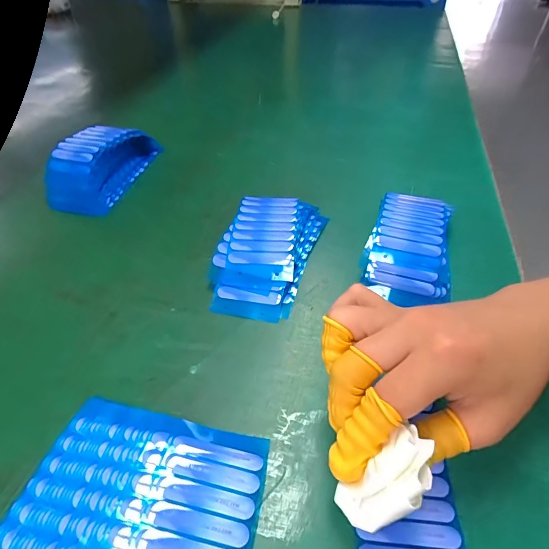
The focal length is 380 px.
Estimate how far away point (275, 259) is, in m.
0.314
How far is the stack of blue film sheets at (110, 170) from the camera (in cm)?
43.0
